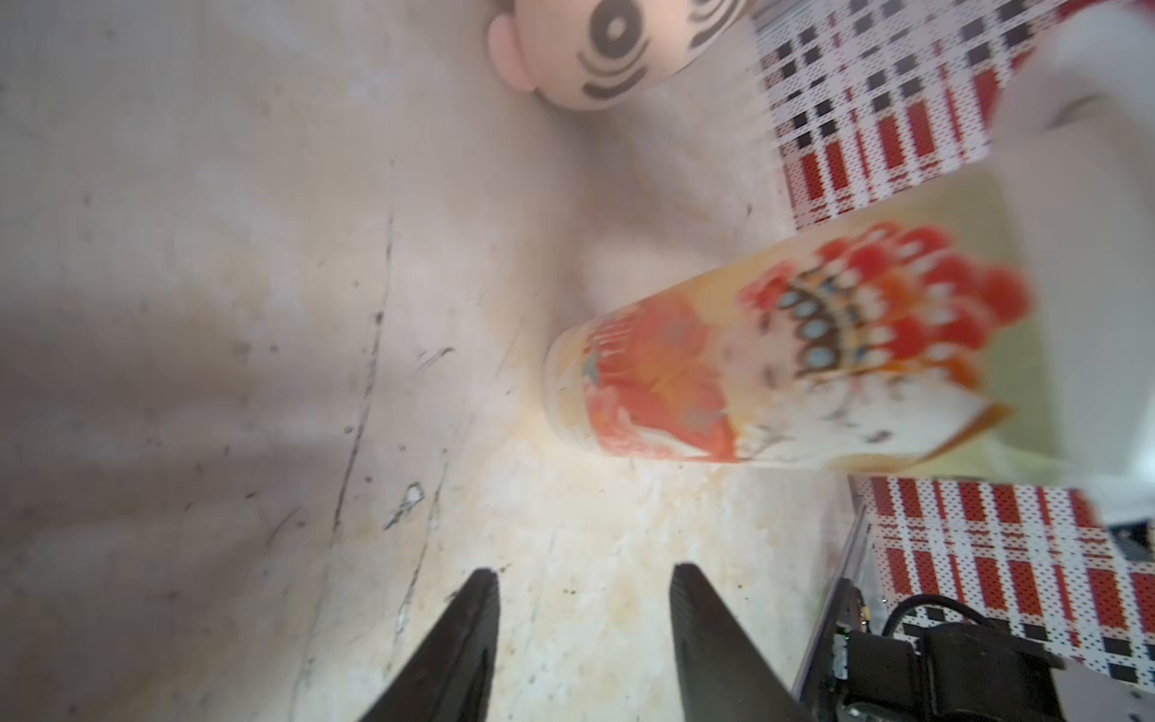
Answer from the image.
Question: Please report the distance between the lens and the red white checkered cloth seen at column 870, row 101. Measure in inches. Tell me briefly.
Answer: 23.5 in, roughly.

